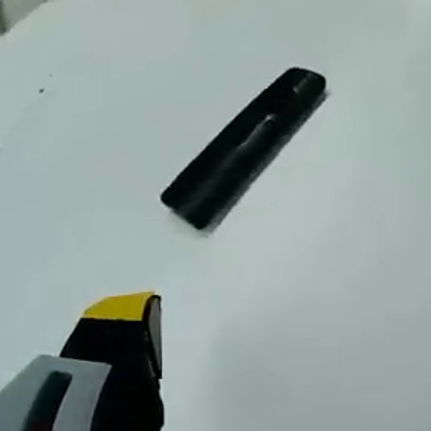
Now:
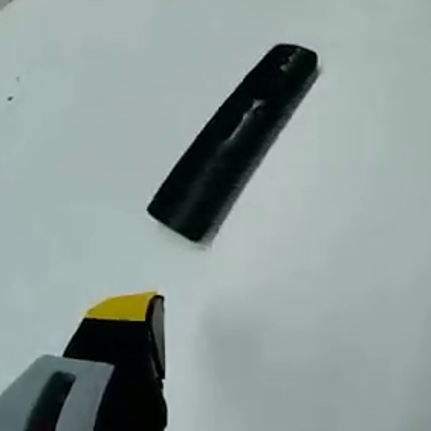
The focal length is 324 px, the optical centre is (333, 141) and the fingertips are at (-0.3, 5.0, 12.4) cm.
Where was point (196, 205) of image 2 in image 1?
[206, 199]
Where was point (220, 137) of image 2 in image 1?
[233, 143]
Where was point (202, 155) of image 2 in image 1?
[215, 157]
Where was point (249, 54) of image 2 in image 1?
[267, 74]
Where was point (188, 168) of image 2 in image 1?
[202, 167]
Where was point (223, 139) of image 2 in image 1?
[236, 145]
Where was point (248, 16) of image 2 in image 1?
[269, 40]
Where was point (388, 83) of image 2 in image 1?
[391, 108]
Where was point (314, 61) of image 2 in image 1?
[322, 85]
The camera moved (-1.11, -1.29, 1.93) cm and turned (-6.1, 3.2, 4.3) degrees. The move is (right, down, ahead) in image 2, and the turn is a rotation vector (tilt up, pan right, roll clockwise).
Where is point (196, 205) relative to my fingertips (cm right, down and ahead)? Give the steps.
In image 1: (206, 199)
Lens distortion: large, but it mostly cancels out here
Corrected for the turn = (206, 199) rotated by (6.1, -3.2, -4.3) degrees = (190, 175)
Disparity in y = 175 - 205 = -30 px
Pixels from centre = 175 - 141 = 34 px
Depth = (focal length * move down - pixels from centre * move ahead) / disparity = (324 * (-1.29) - 34 * 1.93) / (-30) = (-417.96 - 65.62) / (-30) = -483.58 / (-30) = 16.1 cm
Right of the camera ~ -7.4 cm
Down from the camera ~ 3.5 cm
From the fingertips = (right, down, depth) - fingertips = (-7.4, 3.5, 16.1) - (-0.3, 5.0, 12.4) = (-7.1, -1.5, 3.7) cm
Would the fingertips close on that exact spot? no
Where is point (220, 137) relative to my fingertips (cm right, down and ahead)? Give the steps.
In image 1: (233, 143)
Lens distortion: small
Corrected for the turn = (233, 143) rotated by (6.1, -3.2, -4.3) degrees = (212, 117)
Disparity in y = 117 - 137 = -20 px
Pixels from centre = 117 - 141 = -24 px
Depth = (focal length * move down - pixels from centre * move ahead) / disparity = (324 * (-1.29) - (-24) * 1.93) / (-20) = (-417.96 - (-46.32)) / (-20) = -371.64 / (-20) = 18.6 cm
Right of the camera ~ -6.8 cm
Down from the camera ~ -0.2 cm
From the fingertips = (right, down, depth) - fingertips = (-6.8, -0.2, 18.6) - (-0.3, 5.0, 12.4) = (-6.5, -5.2, 6.2) cm
Would the fingertips close on that exact spot? no
